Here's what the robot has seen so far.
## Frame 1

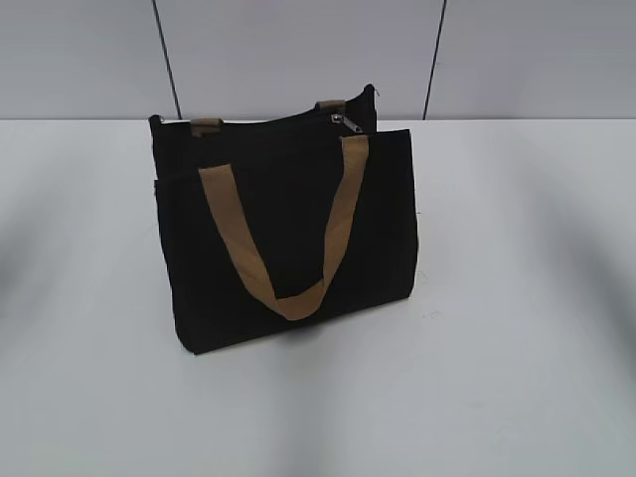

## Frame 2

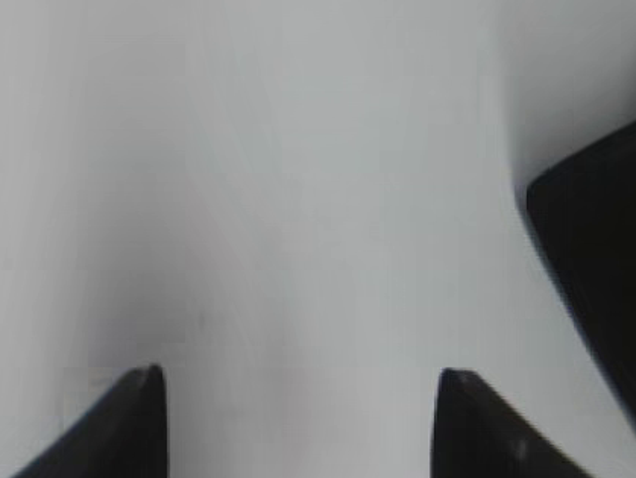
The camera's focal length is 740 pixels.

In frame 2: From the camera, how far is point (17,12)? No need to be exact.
Close to 422 mm.

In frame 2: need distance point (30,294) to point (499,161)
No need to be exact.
It comes to 253 mm.

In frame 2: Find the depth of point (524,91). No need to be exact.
394 mm from the camera.

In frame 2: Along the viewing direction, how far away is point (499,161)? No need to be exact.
Approximately 386 mm.

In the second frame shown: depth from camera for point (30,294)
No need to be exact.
I'd say 385 mm.

